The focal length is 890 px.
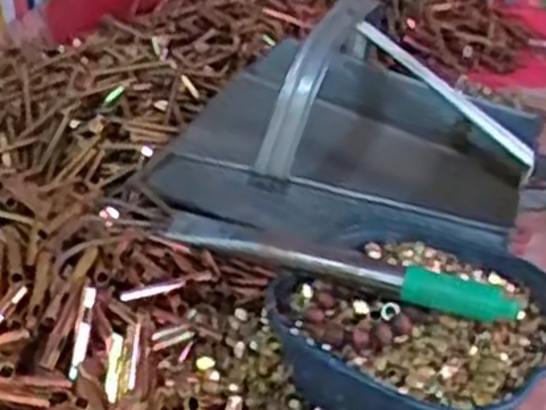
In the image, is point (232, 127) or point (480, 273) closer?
point (480, 273)

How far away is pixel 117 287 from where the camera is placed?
2.409ft

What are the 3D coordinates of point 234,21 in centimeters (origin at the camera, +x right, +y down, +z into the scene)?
(-5.4, -26.1, 129.1)

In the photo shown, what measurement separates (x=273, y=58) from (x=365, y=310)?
526mm

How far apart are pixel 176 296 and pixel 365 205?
0.202m

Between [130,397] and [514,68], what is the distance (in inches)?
39.82

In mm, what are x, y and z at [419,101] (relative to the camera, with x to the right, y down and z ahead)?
(175, -123, 1061)

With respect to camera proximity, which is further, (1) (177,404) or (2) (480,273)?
(2) (480,273)

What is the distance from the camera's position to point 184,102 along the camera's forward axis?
3.702ft

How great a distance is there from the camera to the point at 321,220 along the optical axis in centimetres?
85.1

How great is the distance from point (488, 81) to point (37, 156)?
2.367 feet

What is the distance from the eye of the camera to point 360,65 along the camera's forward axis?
105.3 cm

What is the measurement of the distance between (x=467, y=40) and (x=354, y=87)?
18.93 inches

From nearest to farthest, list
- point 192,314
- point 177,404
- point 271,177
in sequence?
point 177,404 → point 192,314 → point 271,177

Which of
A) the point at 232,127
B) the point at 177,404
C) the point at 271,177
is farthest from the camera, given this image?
the point at 232,127

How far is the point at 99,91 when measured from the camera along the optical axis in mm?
1073

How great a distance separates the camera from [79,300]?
0.669 meters

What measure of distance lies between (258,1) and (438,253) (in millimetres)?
727

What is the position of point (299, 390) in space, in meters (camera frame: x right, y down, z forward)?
(0.021, 0.147, 0.695)

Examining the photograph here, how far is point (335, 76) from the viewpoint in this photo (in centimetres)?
107.3

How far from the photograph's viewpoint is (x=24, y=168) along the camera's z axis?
1051 mm

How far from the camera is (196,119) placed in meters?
1.065
